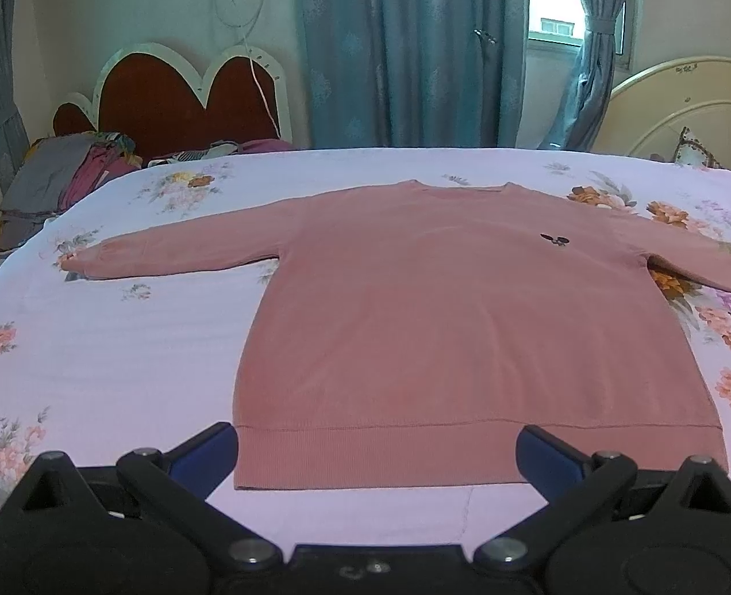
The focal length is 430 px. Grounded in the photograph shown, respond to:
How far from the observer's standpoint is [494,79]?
141.2 centimetres

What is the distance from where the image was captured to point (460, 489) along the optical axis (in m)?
0.288

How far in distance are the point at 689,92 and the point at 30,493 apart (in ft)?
6.792

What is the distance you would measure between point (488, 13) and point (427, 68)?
1.078 feet

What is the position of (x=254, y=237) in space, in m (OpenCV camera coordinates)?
(-0.162, -0.087, 0.605)

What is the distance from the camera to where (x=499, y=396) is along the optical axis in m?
0.350

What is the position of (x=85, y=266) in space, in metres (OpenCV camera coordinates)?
(-0.445, -0.057, 0.576)

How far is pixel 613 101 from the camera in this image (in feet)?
4.517

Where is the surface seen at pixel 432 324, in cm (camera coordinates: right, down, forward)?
(6.8, 2.8, 43.2)

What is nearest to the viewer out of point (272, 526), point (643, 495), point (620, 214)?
point (643, 495)

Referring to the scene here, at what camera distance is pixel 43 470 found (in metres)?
0.073

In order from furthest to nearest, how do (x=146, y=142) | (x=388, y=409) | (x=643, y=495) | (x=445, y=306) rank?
(x=146, y=142), (x=445, y=306), (x=388, y=409), (x=643, y=495)

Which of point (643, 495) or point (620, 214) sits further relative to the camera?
point (620, 214)

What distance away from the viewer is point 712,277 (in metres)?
0.476

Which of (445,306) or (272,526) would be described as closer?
(272,526)

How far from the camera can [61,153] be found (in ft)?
4.841

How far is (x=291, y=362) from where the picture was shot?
1.320ft

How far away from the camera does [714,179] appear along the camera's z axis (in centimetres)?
76.4

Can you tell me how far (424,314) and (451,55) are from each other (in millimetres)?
1362

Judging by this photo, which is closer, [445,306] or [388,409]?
[388,409]

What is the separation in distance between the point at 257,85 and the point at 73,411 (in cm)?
158.5

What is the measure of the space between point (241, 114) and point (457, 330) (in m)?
1.612

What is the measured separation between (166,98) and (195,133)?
0.226 metres
